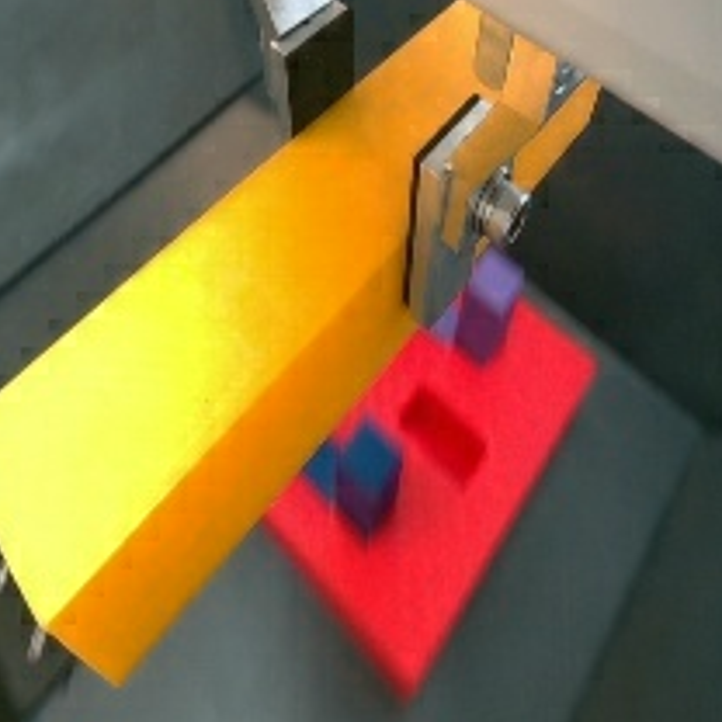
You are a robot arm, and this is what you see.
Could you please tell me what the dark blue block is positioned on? The red board
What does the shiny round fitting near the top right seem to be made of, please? Silvery metal
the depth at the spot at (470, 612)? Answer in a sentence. The distance from the camera to the spot at (470, 612) is 0.396 m.
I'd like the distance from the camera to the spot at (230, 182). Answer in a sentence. The z-distance from the camera to the spot at (230, 182) is 0.562 m.
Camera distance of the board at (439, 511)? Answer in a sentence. The depth of the board at (439, 511) is 0.368 m.
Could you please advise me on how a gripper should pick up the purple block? Close the jaws gently on its opposite upright sides, then lift it straight up.
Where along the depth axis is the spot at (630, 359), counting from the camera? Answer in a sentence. The z-distance from the camera to the spot at (630, 359) is 0.478 m.
